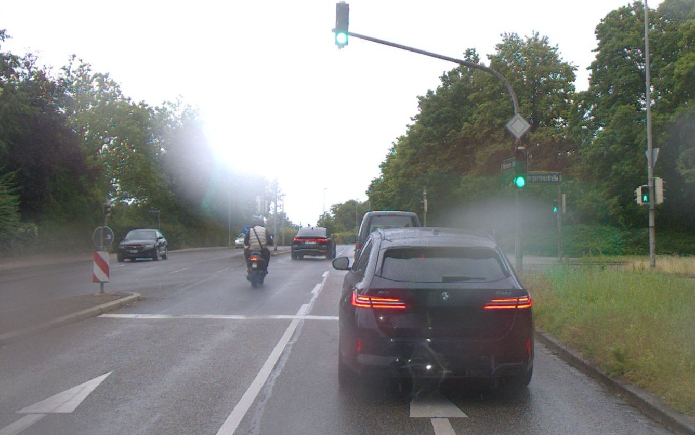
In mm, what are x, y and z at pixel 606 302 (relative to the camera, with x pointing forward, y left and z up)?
(11413, -3575, -1116)

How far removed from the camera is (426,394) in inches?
281

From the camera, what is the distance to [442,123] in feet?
213

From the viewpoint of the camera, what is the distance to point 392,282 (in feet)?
23.7

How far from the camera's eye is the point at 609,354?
8886mm

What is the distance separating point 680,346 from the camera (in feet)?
24.9

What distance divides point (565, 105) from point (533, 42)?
190 inches

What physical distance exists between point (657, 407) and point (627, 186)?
1678 inches

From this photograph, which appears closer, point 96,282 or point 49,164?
point 96,282

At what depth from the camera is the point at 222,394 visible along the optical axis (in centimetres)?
786

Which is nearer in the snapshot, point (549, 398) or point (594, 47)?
point (549, 398)

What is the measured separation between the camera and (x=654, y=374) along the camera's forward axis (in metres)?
7.84

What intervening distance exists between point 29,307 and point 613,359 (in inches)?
425

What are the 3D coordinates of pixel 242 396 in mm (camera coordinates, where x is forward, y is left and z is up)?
(7850, 970, -1576)

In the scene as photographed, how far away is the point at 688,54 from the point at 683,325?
122 ft

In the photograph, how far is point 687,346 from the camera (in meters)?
7.79

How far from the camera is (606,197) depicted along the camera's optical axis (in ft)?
154

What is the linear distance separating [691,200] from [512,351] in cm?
4446

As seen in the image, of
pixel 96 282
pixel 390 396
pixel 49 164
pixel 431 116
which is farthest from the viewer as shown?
pixel 431 116

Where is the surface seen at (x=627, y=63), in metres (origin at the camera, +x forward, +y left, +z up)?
(47.09, -15.96, 8.35)

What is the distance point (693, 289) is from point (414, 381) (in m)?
8.53

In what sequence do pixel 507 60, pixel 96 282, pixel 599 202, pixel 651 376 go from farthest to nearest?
pixel 507 60, pixel 599 202, pixel 96 282, pixel 651 376
